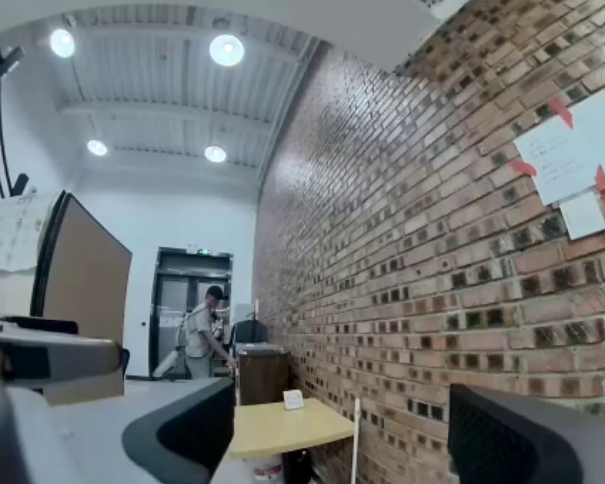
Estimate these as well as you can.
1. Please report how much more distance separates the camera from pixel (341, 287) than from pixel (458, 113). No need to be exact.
The gap is 23 inches.
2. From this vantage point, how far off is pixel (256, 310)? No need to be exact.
The camera is 174 inches from pixel (256, 310).
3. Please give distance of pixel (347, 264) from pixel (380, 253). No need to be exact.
I'd say 11 inches.
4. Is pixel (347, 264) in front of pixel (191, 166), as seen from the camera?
yep
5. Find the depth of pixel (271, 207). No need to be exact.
Estimated at 152 inches.
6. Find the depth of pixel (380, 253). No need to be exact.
About 35 inches.
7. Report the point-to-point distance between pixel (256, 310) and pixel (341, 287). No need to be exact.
About 144 inches.
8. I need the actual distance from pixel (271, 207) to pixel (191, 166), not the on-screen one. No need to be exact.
I get 152 inches.
